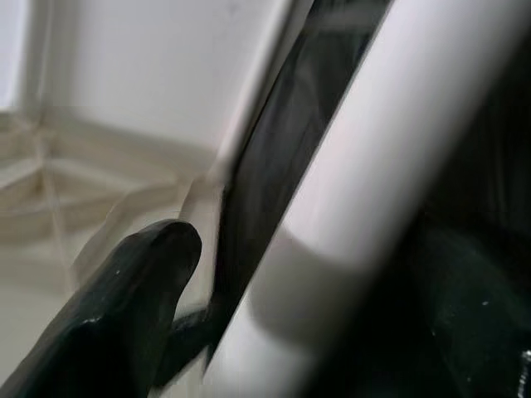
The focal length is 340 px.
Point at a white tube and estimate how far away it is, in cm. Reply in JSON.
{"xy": [436, 57], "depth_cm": 7.5}
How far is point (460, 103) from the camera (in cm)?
7.7
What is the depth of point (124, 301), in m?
0.060
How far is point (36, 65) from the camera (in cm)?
44.2
